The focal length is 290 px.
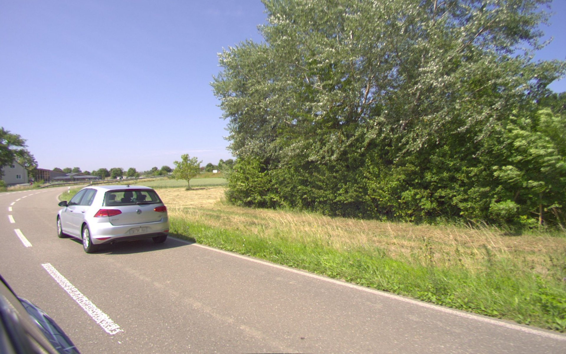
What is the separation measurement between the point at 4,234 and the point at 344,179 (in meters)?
12.9

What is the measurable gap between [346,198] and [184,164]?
4341 centimetres

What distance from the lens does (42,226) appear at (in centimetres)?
1043

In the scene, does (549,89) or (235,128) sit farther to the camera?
(235,128)

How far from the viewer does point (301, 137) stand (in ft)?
50.8

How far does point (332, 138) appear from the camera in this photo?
46.7ft

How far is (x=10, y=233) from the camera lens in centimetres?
873

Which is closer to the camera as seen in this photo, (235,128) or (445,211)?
(445,211)

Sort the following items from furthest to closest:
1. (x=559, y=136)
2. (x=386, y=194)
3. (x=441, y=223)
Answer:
(x=386, y=194) > (x=441, y=223) > (x=559, y=136)

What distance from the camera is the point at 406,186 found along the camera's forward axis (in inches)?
517

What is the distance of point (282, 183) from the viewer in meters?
18.7

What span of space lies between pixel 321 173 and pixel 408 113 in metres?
5.03

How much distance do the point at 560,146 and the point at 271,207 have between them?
14902mm

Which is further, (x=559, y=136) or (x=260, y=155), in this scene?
(x=260, y=155)

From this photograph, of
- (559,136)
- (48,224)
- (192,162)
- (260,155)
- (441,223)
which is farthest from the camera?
(192,162)

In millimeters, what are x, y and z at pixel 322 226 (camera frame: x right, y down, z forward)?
(2040, 2315, 13790)

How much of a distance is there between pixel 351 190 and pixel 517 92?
7.30m

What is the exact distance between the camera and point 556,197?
34.0 ft

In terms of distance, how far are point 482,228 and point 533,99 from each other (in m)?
4.72

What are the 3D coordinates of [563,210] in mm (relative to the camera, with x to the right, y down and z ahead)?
(10265, 1219, 10593)

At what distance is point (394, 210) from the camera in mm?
13687

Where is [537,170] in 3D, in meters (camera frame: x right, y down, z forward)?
(10.10, -0.21, 11.49)

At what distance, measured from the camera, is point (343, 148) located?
517 inches
